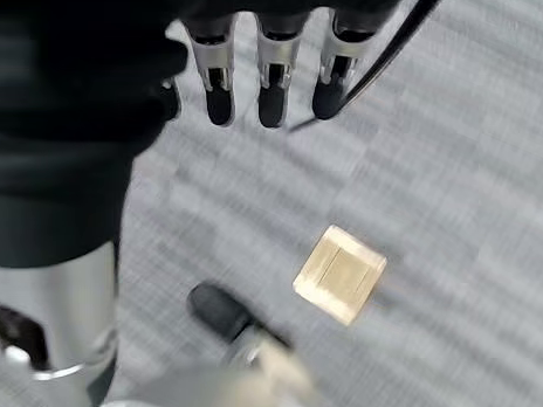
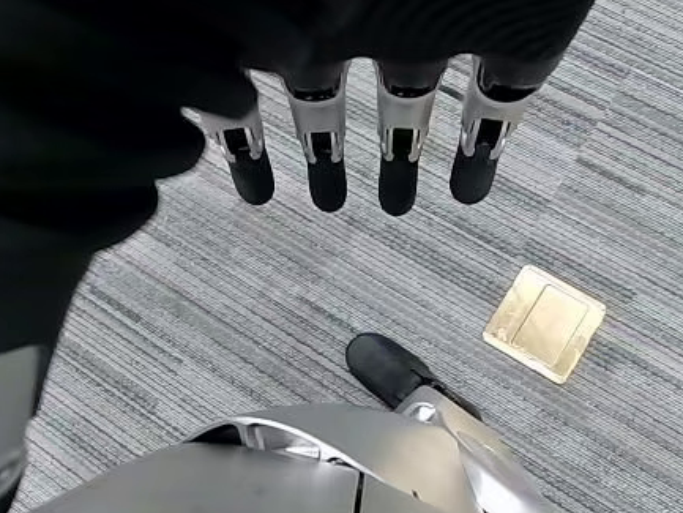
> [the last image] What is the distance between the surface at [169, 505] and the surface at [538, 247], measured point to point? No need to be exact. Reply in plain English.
The distance from the surface at [169, 505] to the surface at [538, 247] is 595 millimetres.
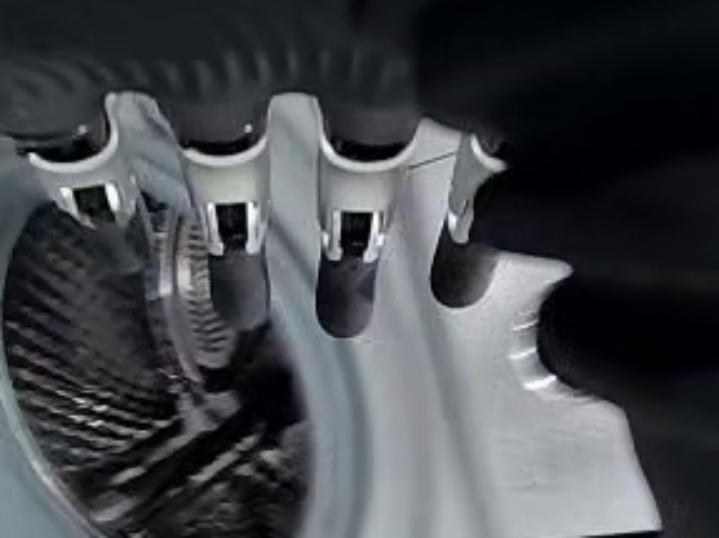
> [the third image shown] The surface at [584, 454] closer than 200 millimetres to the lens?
No.
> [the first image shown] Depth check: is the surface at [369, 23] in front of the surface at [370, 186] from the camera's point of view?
Yes.
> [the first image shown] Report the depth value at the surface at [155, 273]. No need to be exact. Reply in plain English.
The distance from the camera to the surface at [155, 273] is 587 millimetres.
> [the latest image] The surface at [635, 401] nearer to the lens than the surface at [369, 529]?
Yes.
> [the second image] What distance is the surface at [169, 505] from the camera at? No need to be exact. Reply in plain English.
Along the camera's viewing axis, the surface at [169, 505] is 65 millimetres out.
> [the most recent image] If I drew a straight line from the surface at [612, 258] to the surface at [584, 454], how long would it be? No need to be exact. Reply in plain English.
The surface at [612, 258] and the surface at [584, 454] are 297 millimetres apart.
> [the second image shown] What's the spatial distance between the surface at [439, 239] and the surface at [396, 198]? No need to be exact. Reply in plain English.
The distance of the surface at [439, 239] from the surface at [396, 198] is about 433 millimetres.
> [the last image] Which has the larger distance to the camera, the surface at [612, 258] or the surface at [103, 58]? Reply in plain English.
Out of the surface at [612, 258] and the surface at [103, 58], the one further from the camera is the surface at [103, 58].
